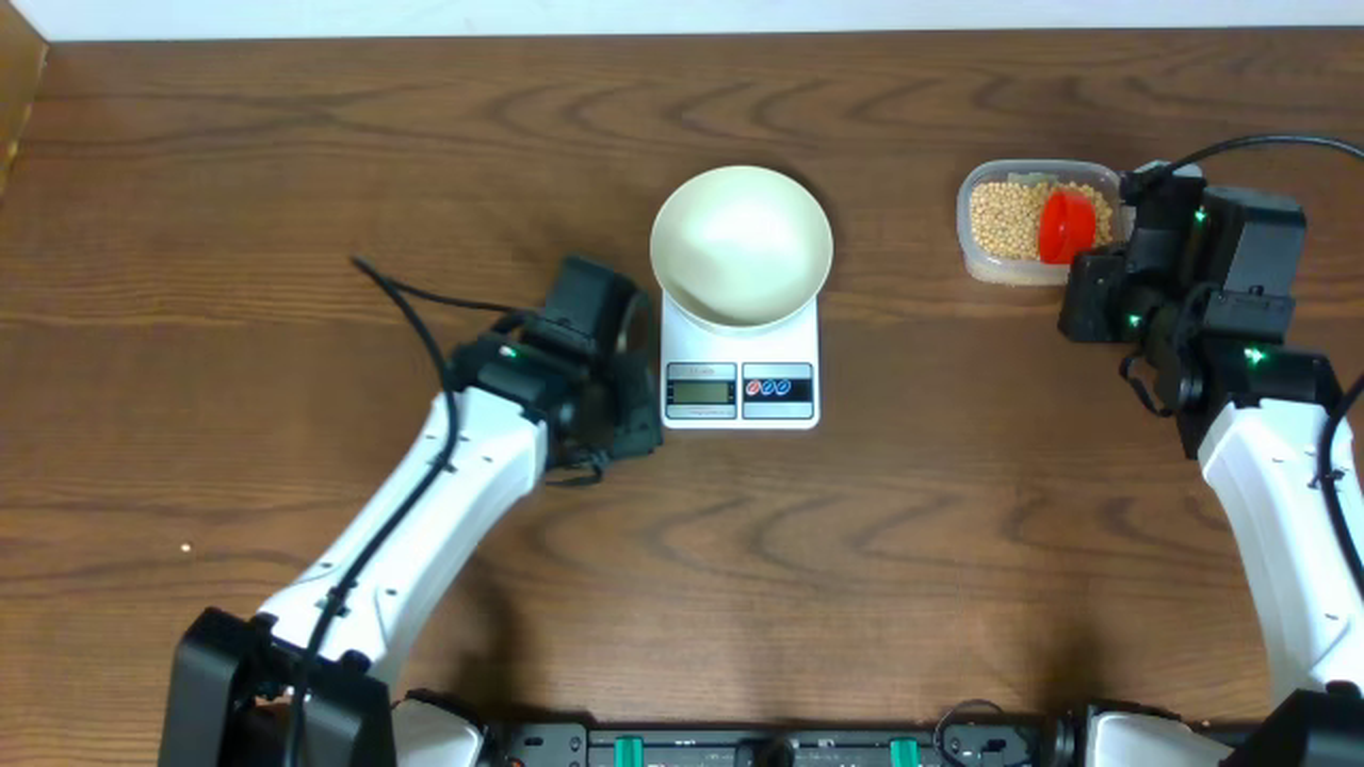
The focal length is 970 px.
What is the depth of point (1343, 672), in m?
0.419
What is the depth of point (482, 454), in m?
0.524
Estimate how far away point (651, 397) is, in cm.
73.9
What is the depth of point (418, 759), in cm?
58.8
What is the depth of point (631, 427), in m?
0.740
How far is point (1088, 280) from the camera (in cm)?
70.4
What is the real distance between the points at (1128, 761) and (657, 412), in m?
0.393
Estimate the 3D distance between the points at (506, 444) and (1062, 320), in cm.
43.5
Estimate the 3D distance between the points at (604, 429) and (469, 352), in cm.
14.9
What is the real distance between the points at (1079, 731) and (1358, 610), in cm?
29.5
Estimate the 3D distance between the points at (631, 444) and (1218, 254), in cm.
41.3
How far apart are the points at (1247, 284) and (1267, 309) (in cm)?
2.1
